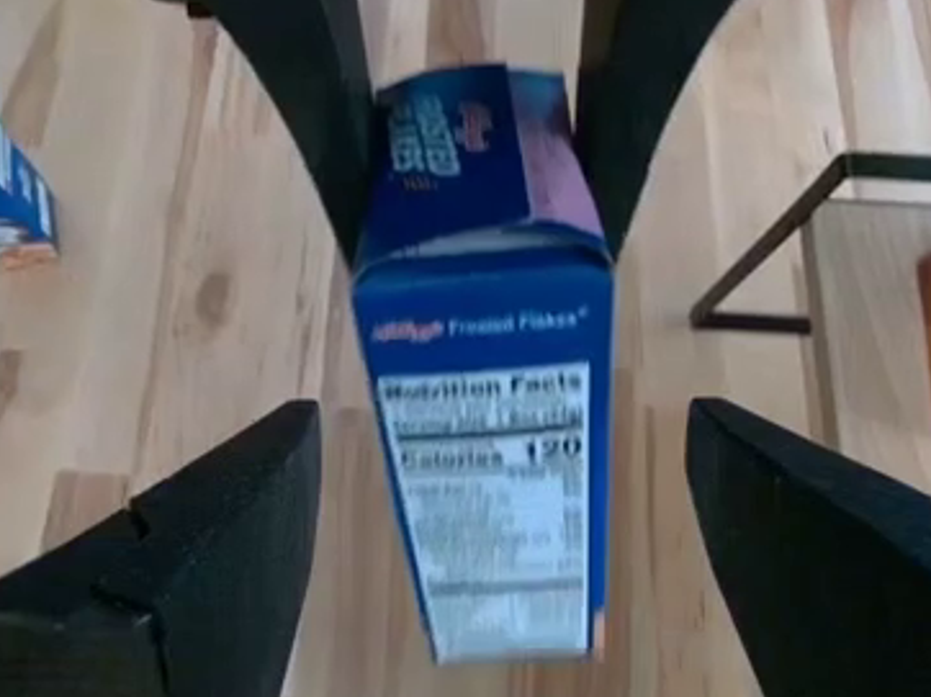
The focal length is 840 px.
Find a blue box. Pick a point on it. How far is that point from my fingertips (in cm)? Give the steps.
Where the fingertips would meet: pixel (515, 431), depth ≈ 10.9 cm
Blue box: pixel (484, 266), depth ≈ 13.1 cm
Ahead = object depth − fingertip depth = 13.1 − 10.9 = 2.2 cm
Right of the fingertips ≈ -0.3 cm
Down from the fingertips ≈ -2.2 cm
Total distance = √(ahead² + right² + down²) = √(2.2² + (-0.3)² + (-2.2)²) = 3.1 cm
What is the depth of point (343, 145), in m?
0.15
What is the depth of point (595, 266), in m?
0.13
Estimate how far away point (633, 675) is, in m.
0.41
